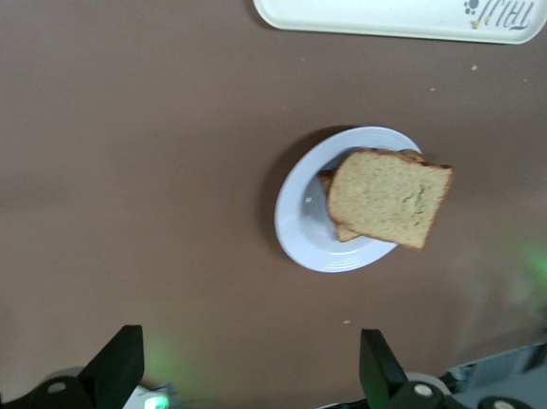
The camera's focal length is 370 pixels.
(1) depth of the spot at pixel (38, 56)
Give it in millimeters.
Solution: About 351 millimeters.
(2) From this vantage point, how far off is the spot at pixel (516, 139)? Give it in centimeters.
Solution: About 55.8 centimeters.
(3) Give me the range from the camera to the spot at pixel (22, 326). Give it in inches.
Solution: About 19.0 inches.
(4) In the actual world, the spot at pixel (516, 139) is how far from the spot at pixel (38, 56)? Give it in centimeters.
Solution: About 62.9 centimeters.
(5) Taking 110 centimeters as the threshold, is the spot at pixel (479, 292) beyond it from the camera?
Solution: No.
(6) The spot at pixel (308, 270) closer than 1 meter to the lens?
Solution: Yes.
